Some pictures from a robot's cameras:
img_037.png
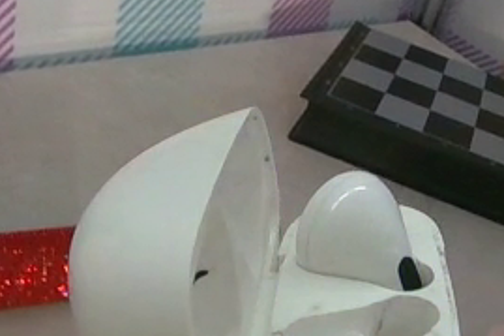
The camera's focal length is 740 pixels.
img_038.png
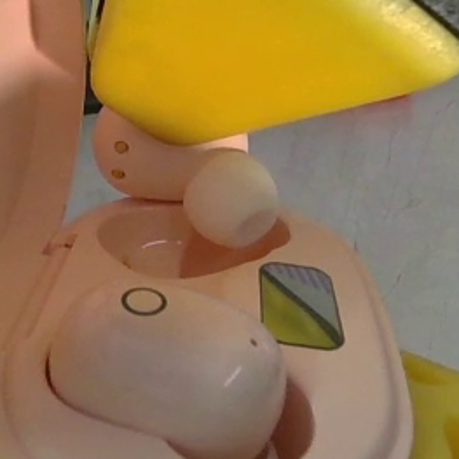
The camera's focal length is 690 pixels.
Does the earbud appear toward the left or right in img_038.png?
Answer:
Left
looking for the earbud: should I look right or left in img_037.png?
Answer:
Right
